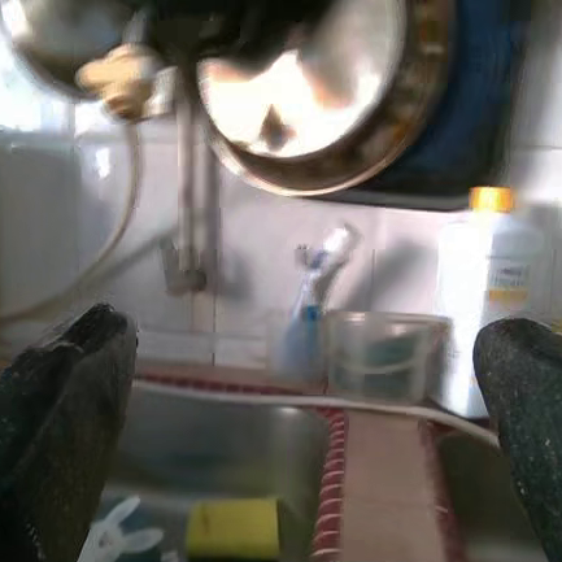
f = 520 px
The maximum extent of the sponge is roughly 93 mm.
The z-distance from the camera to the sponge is 532 mm.
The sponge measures 62 mm across.
